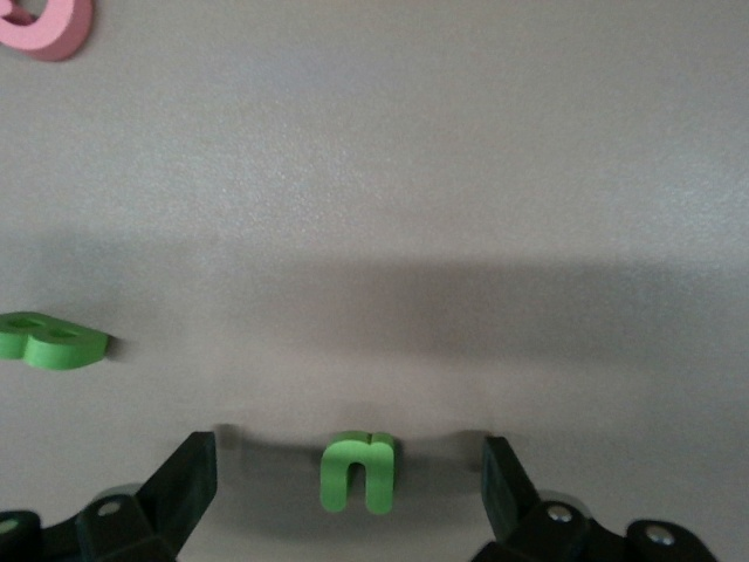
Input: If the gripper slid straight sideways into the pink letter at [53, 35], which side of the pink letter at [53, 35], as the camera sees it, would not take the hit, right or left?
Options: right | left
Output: left
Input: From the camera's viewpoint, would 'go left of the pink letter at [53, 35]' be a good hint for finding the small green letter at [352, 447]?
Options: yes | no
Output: no
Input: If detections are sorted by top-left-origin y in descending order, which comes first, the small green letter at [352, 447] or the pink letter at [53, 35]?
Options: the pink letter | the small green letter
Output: the small green letter
